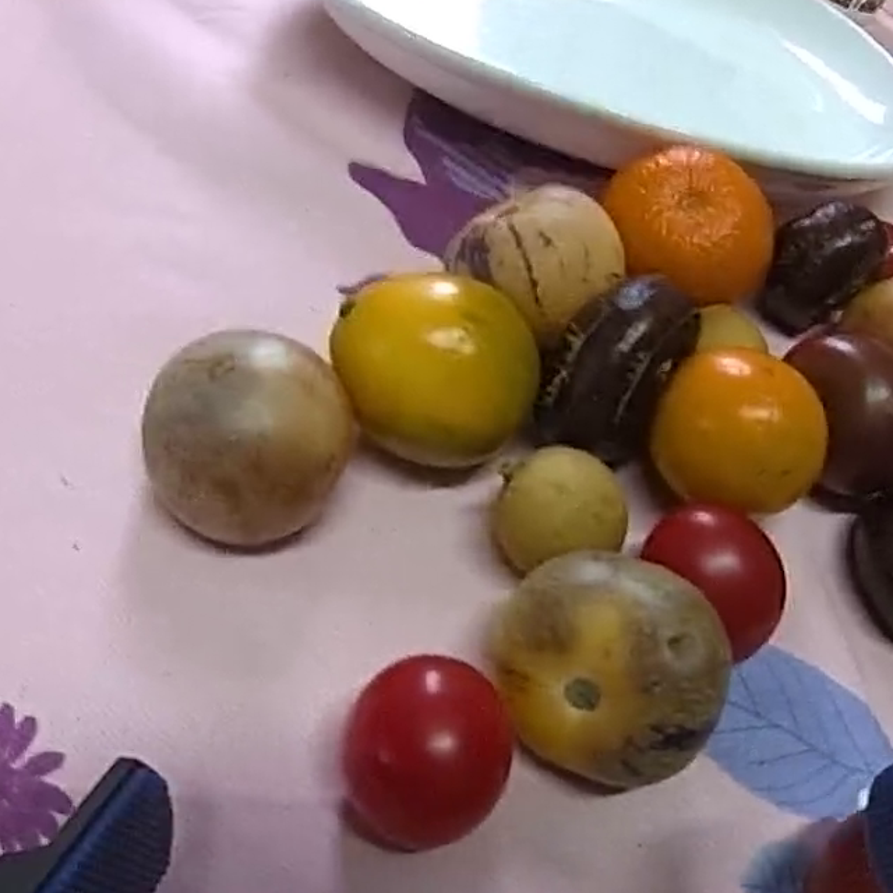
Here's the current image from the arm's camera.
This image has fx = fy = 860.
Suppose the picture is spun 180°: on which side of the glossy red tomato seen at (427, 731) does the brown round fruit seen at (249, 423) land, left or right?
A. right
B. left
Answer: A
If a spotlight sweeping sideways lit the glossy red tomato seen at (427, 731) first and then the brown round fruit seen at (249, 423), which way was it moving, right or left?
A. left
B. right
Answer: A
